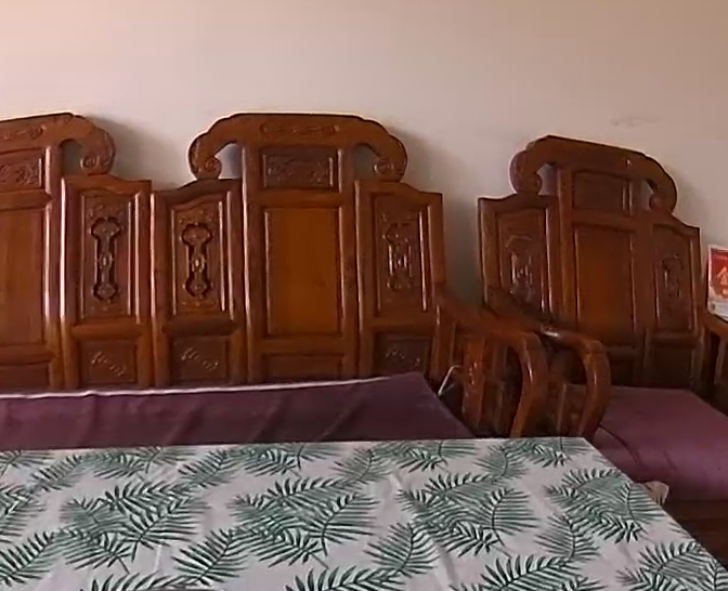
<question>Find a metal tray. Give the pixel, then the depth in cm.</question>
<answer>I can't spot any metal tray.</answer>
